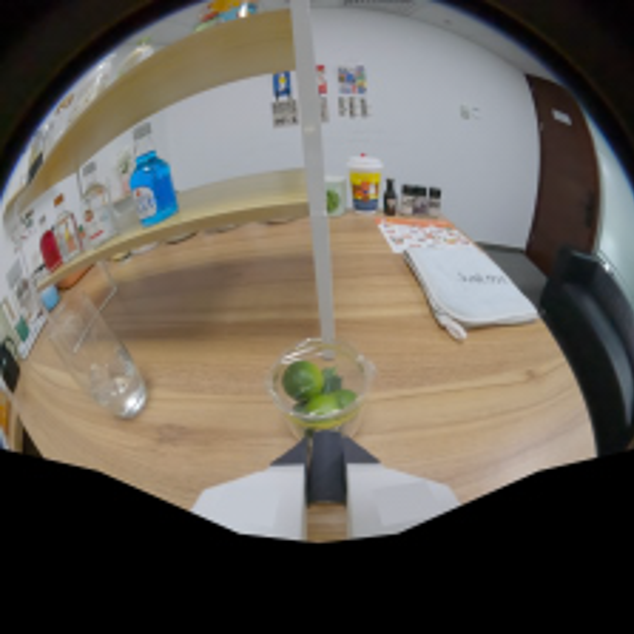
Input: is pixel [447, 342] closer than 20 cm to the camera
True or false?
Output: False
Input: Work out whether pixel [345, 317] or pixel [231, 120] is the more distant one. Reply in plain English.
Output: Between pixel [345, 317] and pixel [231, 120], the more distant from the lens is pixel [231, 120].
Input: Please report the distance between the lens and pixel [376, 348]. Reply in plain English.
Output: Pixel [376, 348] sits 26.0 cm from the camera.
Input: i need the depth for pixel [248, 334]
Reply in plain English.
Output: From the lens, pixel [248, 334] is about 29.0 cm away.
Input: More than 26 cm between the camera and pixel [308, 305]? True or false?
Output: True
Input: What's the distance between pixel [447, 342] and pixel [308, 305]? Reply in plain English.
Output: The estimated distance from pixel [308, 305] to pixel [447, 342] is 17.9 cm.
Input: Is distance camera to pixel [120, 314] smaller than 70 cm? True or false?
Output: True
